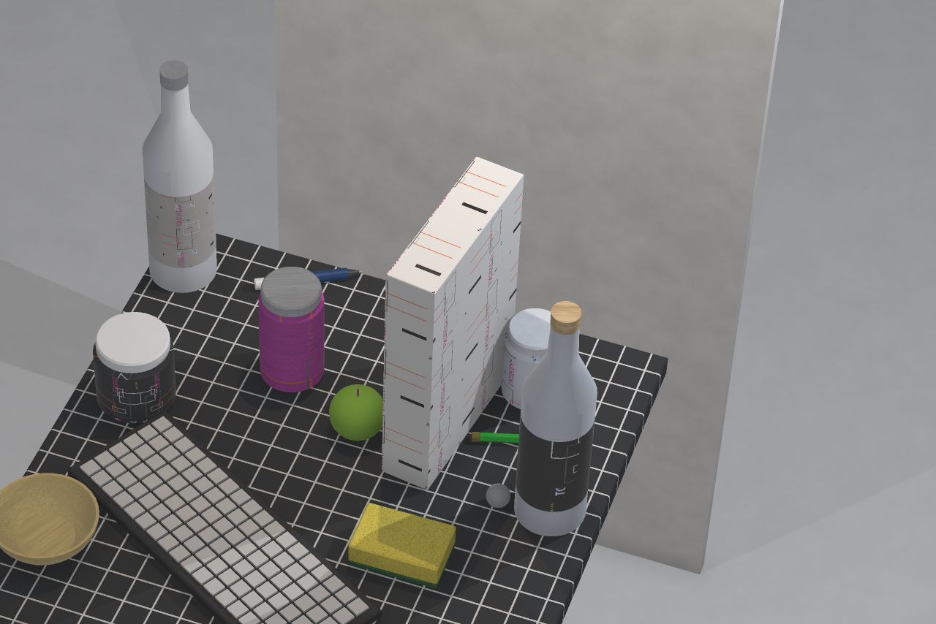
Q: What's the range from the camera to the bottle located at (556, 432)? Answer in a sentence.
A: Along the camera's viewing axis, the bottle located at (556, 432) is 3.08 m out.
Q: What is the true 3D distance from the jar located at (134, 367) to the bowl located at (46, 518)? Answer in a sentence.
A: Taking depth into account, the jar located at (134, 367) and the bowl located at (46, 518) are 0.18 m apart.
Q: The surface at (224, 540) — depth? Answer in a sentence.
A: Relative to the camera, the surface at (224, 540) sits at a depth of 3.16 m.
